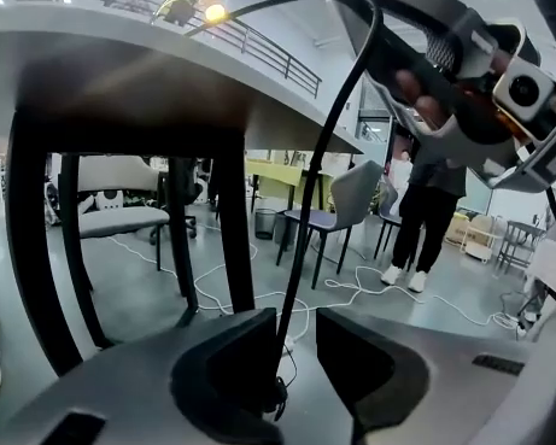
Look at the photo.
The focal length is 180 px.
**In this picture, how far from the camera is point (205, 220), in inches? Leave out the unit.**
85.7

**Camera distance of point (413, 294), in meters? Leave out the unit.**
1.057

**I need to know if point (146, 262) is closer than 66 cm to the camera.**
No

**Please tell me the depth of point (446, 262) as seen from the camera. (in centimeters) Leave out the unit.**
166.3

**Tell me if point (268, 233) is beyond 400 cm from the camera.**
No

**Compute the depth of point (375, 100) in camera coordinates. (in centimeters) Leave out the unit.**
379.3

